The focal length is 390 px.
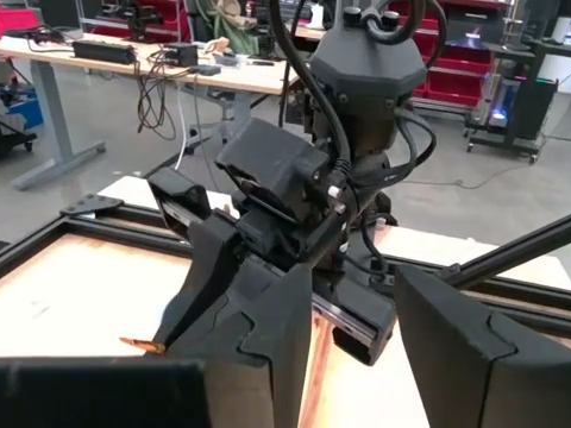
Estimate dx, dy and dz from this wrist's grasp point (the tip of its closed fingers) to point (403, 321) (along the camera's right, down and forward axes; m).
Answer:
(0.009, 0.007, -0.014)

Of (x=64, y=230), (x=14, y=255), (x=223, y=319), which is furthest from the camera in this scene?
(x=64, y=230)

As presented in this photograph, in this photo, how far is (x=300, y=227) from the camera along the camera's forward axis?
21.8cm

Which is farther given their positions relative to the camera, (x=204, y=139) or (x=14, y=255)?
(x=204, y=139)

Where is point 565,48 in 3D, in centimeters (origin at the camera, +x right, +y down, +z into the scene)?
(224.3, -133.3, 287.3)

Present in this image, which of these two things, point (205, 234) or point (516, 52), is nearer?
point (205, 234)

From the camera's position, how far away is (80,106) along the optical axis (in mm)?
3686

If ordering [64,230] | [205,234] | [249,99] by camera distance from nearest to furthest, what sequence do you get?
[205,234] < [64,230] < [249,99]

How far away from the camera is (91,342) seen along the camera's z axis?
15.92 inches

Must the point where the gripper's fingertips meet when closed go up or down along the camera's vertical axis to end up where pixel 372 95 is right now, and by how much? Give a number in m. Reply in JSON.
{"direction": "up", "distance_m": 0.086}

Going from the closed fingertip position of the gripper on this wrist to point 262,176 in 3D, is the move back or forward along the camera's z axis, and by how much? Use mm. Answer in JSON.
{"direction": "forward", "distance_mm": 85}

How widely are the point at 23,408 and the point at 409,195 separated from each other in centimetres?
266.7

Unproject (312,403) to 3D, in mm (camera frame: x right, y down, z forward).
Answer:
(25, 175, 352)

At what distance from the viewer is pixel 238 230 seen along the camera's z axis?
22.7 centimetres

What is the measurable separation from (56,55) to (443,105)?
3220mm

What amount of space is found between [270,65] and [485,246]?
1.788 metres

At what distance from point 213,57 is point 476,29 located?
2.665m

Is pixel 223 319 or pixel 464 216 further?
pixel 464 216

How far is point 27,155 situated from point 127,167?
681 millimetres

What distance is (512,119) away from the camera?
328.3 cm

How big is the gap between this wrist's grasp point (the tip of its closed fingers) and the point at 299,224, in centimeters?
10.8

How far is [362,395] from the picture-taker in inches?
14.18

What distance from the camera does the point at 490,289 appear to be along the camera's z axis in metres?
0.476

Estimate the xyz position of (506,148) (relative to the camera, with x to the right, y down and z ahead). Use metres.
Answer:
(2.062, -0.618, 3.414)

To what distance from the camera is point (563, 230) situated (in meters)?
0.372

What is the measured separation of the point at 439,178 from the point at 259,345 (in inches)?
118.32

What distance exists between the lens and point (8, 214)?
2.120m
